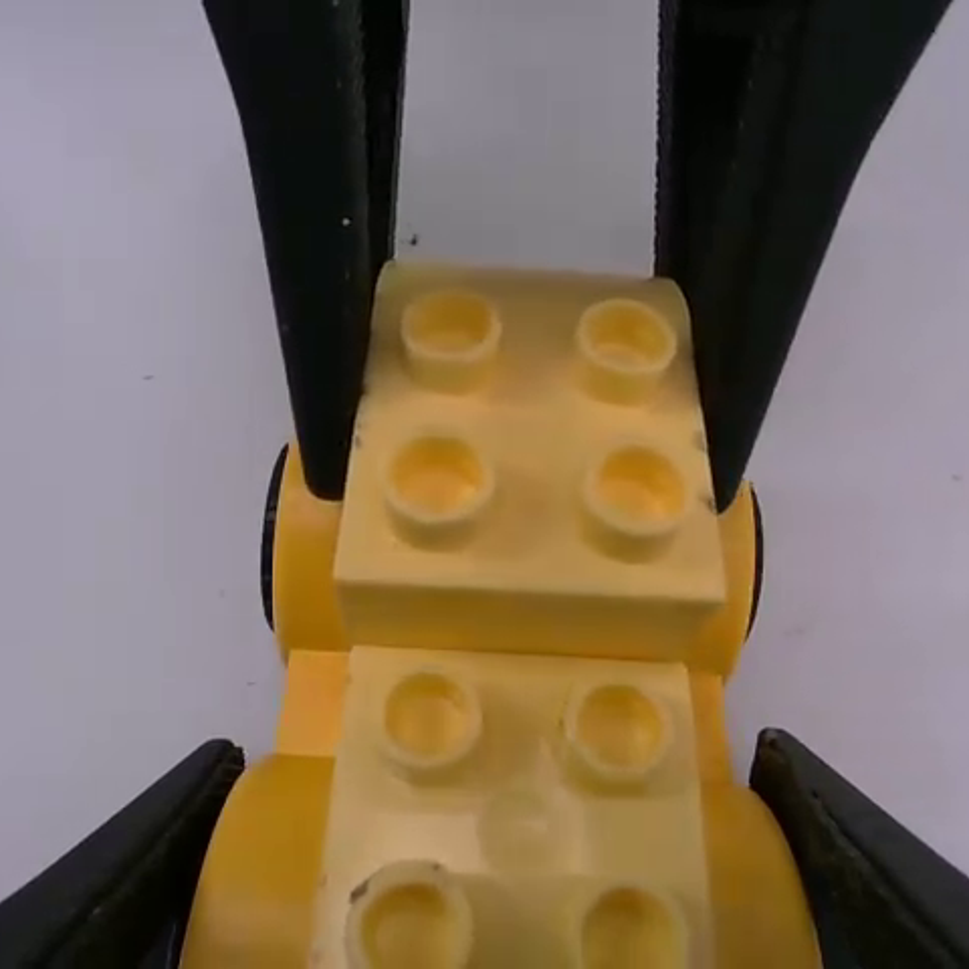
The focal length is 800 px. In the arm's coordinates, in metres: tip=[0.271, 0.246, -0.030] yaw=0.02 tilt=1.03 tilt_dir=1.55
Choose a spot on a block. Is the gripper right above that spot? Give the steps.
Block: pixel (515, 826)
Going straight down, the gripper lands at: (490, 784)
Error right in the picture ~ 0.000 m
Error up in the picture ~ -0.010 m
Picture right, in the arm's axes = (cos(yaw), sin(yaw)) = (cos(0.02), sin(0.02)) = (1.000, 0.020)
Picture up, in the arm's axes = (-sin(yaw), cos(yaw)) = (-0.020, 1.000)
Move = error right * picture right + error up * picture up = 0.000 * (1.000, 0.020) + (-0.010) * (-0.020, 1.000) = (0.000, -0.010) m
Target = tip + move = (0.271, 0.246) + (0.000, -0.010) = (0.271, 0.236) m
Length of the move = sqrt(0.000**2 + (-0.010)**2) = 0.010 m
Lined up (within 0.02 m)? 0.010 < 0.02, so yes
